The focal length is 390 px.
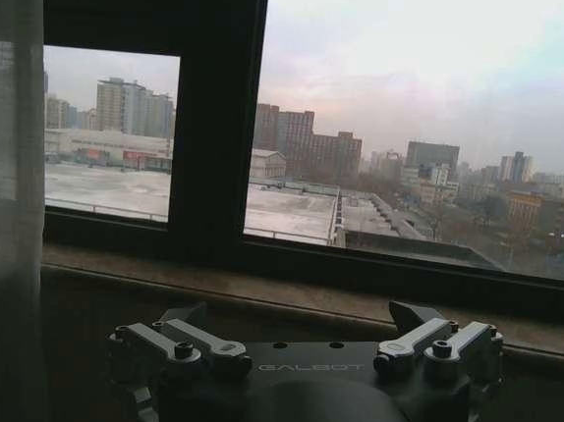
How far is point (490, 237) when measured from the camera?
1.791 feet

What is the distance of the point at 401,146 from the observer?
54.5 cm

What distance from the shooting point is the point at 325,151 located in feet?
1.845

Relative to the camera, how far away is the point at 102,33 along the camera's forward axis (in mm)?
596

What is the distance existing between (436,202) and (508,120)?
14.4 centimetres

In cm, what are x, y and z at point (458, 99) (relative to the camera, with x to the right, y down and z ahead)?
(24.1, -15.2, 53.4)

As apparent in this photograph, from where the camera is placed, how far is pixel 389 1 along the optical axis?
527 mm

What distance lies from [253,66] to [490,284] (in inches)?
17.54

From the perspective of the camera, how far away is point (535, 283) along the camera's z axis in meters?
0.527

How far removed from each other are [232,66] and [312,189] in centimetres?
21.1

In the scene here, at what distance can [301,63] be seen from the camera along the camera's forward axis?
1.815 ft

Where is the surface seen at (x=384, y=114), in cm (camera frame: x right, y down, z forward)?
(14.1, -13.3, 53.9)

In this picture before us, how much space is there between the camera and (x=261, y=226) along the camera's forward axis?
57.9cm

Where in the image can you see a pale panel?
(3, 226)

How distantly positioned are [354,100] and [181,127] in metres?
0.251
